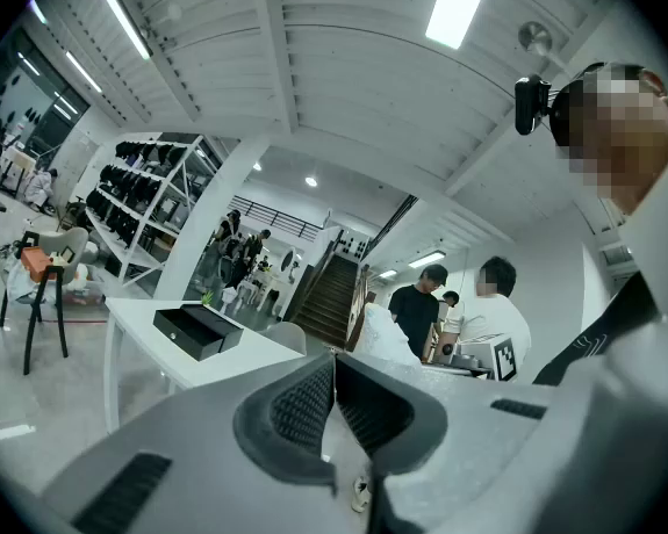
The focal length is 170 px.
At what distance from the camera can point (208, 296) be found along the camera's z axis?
833 millimetres

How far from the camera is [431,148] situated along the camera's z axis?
1.48 metres

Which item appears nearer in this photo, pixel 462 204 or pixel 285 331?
pixel 285 331

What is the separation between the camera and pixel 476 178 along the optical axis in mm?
1498

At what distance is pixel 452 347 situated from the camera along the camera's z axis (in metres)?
0.97

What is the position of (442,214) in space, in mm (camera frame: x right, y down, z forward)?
(1477, -724, 2144)

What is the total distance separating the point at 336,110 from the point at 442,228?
2296mm

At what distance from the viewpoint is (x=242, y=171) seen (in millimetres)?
1812

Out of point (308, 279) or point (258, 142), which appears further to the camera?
point (308, 279)

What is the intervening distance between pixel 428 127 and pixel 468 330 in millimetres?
2507

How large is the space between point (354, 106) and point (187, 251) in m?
2.30

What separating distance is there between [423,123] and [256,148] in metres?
1.92

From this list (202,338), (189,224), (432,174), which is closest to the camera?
(202,338)

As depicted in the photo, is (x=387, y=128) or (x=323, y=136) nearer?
(x=387, y=128)

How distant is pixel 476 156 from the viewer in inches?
46.31

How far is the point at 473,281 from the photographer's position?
2307 mm

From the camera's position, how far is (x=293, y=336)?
4.352 feet

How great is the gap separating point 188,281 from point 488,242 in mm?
4106

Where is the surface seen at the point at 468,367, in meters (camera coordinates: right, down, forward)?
(0.758, 0.561, 0.766)

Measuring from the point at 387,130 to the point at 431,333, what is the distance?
2.03 m

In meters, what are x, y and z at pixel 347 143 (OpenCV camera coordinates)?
(0.170, -1.459, 1.821)

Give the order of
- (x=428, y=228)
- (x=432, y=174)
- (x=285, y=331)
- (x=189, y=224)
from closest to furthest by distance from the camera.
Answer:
1. (x=285, y=331)
2. (x=189, y=224)
3. (x=432, y=174)
4. (x=428, y=228)

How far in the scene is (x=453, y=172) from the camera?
1.60 metres
